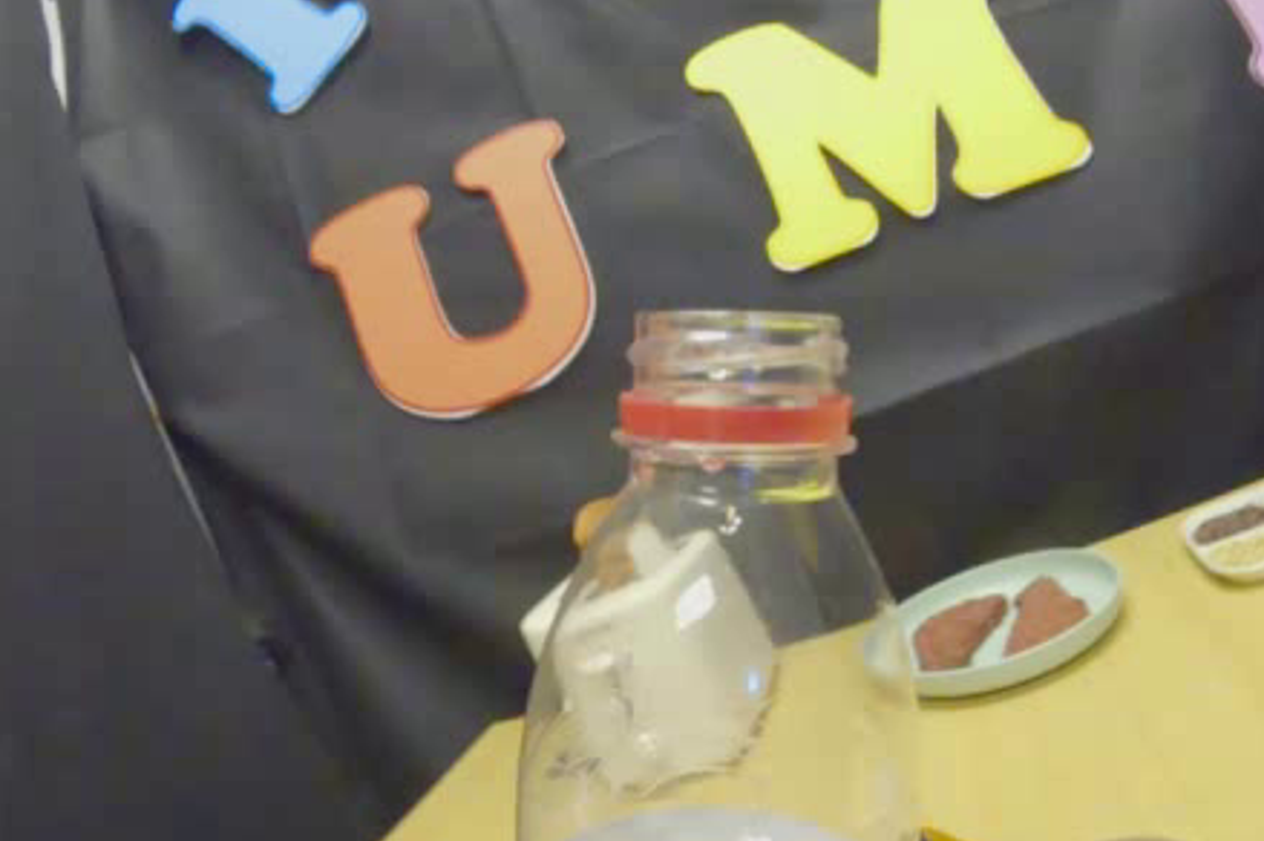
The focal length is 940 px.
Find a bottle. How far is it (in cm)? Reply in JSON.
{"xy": [724, 756], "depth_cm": 10.7}
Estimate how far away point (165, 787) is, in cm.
80.5
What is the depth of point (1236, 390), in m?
0.849
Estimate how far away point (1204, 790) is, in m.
0.397
